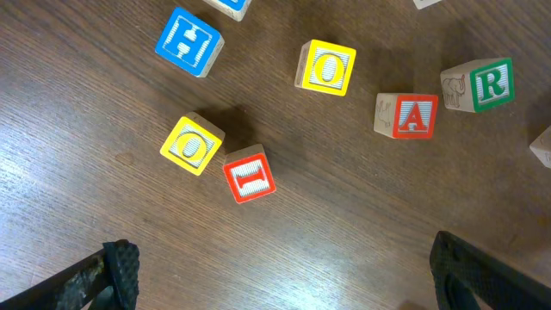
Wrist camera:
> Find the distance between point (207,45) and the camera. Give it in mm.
168 mm
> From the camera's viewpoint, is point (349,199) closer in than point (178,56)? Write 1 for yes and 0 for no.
0
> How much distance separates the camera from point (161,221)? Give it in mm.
226 mm
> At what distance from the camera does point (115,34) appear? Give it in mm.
188 mm
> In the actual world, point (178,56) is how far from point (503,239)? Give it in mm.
322 mm
